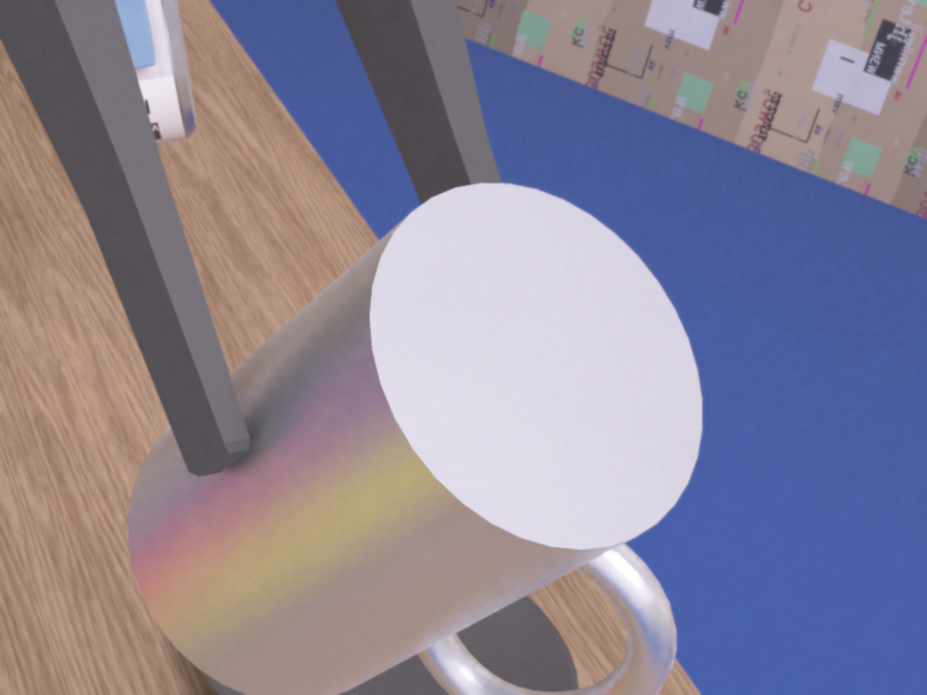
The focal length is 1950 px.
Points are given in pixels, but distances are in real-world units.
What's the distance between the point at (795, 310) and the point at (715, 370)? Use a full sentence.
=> Taking depth into account, the point at (795, 310) and the point at (715, 370) are 0.31m apart.
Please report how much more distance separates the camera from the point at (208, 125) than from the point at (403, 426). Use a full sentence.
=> The depth offset of the point at (208, 125) relative to the point at (403, 426) is 0.99m.
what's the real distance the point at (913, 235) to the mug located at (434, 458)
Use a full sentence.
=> A string stretched from the point at (913, 235) to the mug located at (434, 458) would measure 3.31m.
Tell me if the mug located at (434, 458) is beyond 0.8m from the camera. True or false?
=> False.
